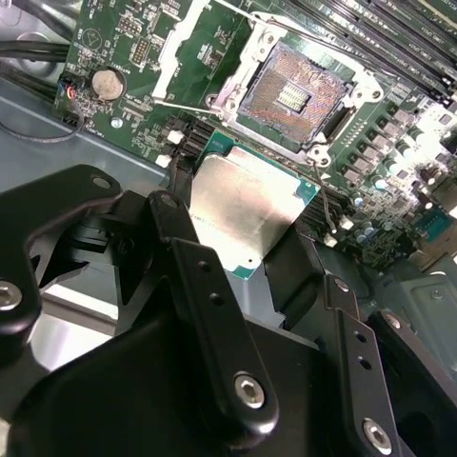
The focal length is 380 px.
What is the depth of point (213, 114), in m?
0.260
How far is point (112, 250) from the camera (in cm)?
11.0
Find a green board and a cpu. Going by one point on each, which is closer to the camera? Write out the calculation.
Green board: at (135, 37), depth ~ 23.4 cm
Cpu: at (240, 204), depth ~ 15.0 cm
Compare the depths: 15.0 < 23.4
Answer: cpu
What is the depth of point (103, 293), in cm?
16.5
